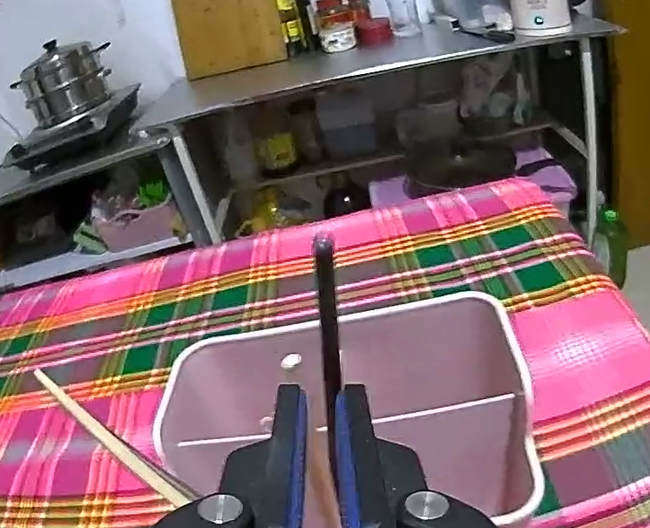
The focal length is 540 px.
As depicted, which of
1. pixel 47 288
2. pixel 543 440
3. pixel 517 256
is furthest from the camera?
pixel 47 288

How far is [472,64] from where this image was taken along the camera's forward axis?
1.37 m

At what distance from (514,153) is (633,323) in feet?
3.47

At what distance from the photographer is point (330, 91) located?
1492mm

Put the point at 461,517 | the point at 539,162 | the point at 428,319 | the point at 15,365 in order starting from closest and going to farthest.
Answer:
the point at 461,517 < the point at 428,319 < the point at 15,365 < the point at 539,162

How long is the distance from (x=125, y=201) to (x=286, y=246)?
2.867 ft

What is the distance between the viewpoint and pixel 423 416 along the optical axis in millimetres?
206

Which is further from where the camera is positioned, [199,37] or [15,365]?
[199,37]

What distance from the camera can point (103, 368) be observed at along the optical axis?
18.82 inches

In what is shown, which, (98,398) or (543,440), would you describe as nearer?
(543,440)

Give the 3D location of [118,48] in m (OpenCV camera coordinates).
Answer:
(-0.651, -0.687, 1.518)

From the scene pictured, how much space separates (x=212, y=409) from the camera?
0.834 ft

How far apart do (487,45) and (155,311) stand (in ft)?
3.15

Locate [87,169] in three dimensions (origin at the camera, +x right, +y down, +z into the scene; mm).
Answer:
(-576, -231, 1201)

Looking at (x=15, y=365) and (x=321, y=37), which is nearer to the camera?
(x=15, y=365)

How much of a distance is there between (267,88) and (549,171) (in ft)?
2.47

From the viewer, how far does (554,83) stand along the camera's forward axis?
4.745 feet

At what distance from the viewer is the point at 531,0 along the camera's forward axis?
105.1cm

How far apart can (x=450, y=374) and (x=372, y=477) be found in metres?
0.17

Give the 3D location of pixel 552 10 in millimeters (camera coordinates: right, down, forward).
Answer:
(521, -580, 1047)

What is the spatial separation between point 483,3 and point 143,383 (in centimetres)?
128.1

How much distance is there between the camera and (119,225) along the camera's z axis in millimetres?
1298

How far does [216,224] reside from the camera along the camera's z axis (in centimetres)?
137.6
